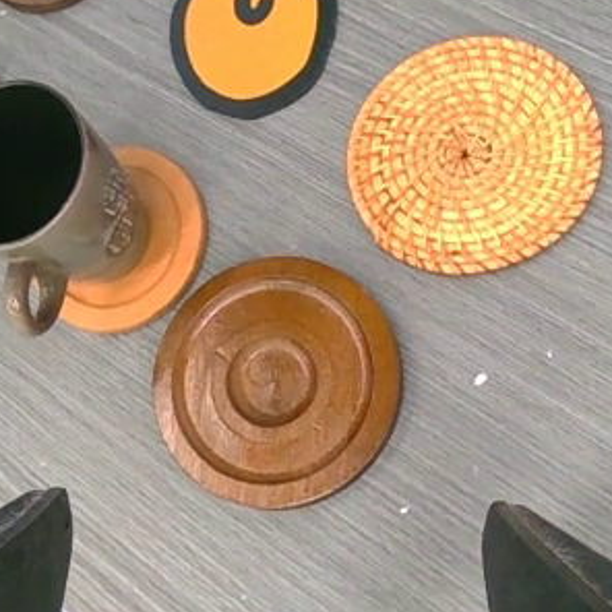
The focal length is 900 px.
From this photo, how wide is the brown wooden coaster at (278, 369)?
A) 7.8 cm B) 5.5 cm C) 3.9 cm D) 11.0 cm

D

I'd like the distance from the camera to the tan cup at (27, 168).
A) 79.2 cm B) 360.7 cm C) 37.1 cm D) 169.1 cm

C

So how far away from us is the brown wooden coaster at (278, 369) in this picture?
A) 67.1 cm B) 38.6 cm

B

